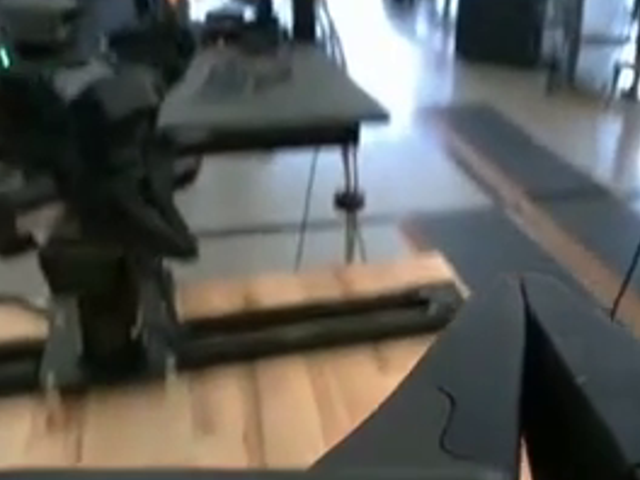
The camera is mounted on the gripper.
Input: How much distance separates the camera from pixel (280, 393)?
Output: Roughly 0.81 m.
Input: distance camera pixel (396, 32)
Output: Roughly 6.15 m.
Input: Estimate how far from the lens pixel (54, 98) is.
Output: Roughly 0.59 m.
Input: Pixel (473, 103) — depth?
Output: Roughly 4.71 m.
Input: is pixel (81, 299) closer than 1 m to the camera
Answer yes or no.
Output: Yes.
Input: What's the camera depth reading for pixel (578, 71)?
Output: Roughly 5.23 m.
